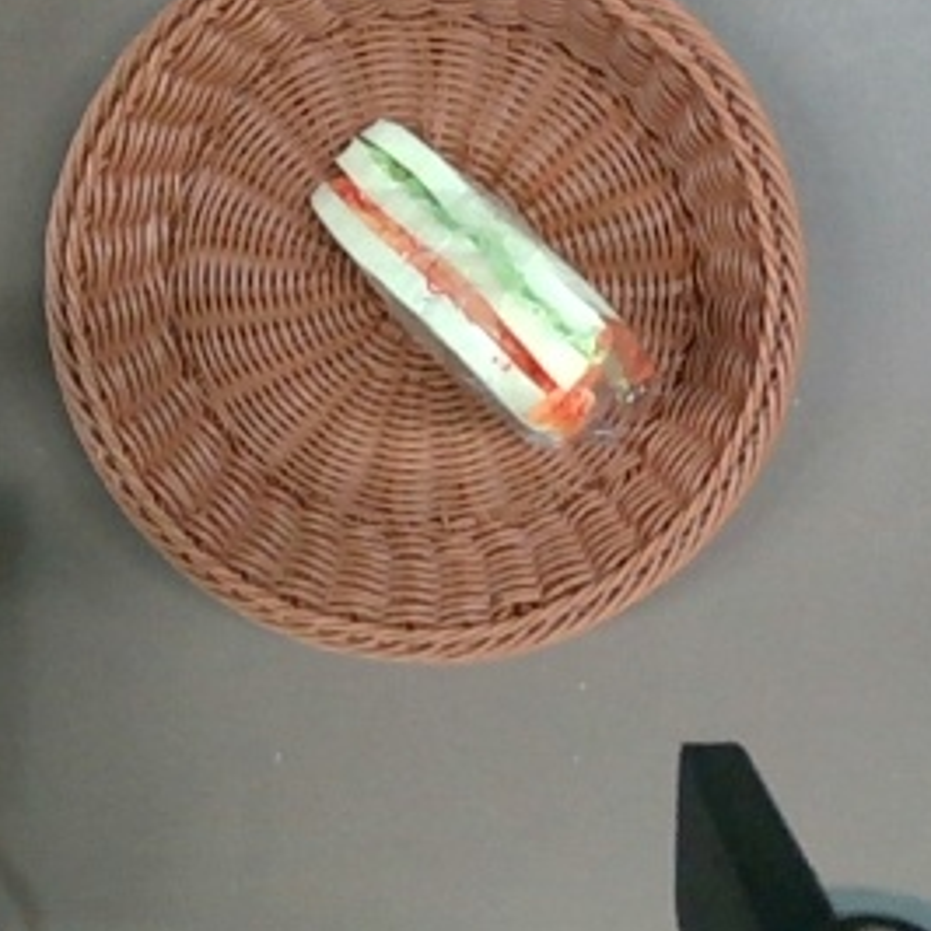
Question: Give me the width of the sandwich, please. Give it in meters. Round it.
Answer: ~0.05 m

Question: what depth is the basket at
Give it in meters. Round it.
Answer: ~0.58 m

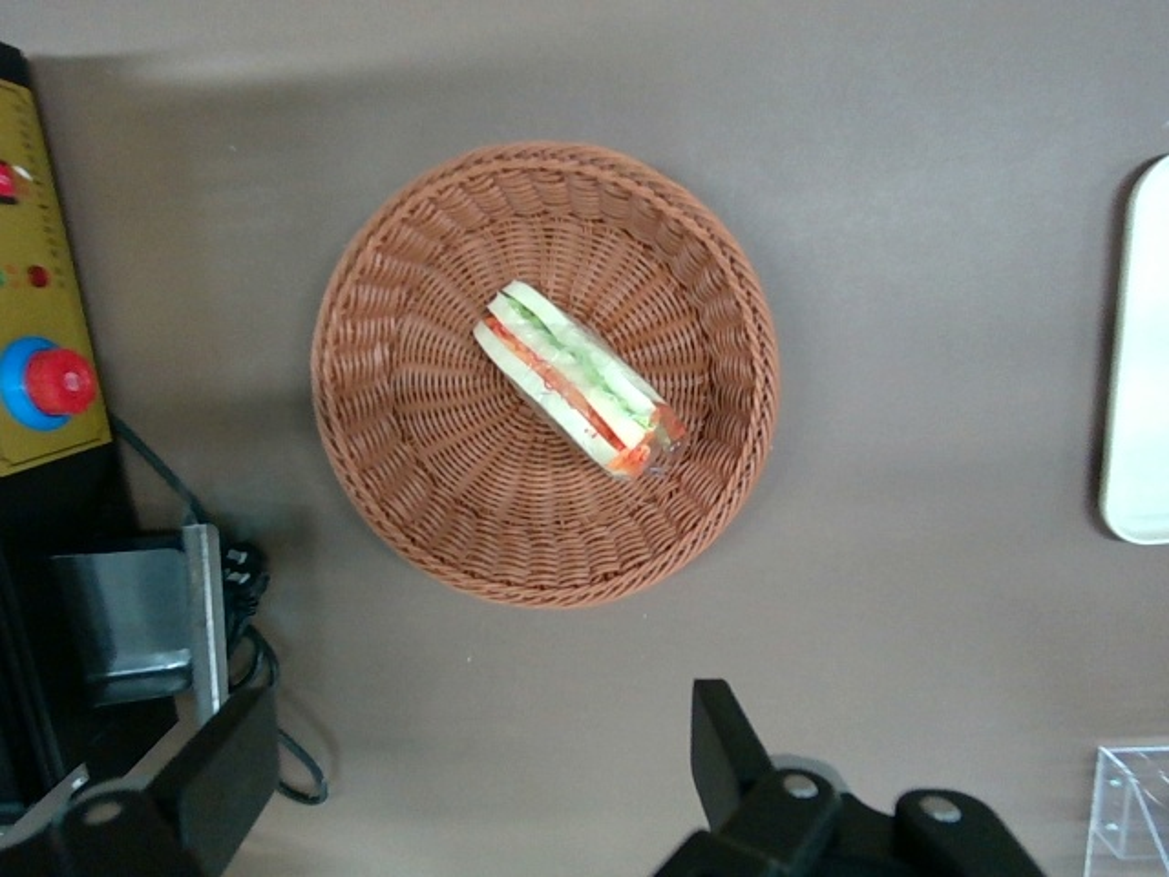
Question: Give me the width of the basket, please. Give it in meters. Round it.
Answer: ~0.29 m

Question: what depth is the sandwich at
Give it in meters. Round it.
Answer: ~0.39 m

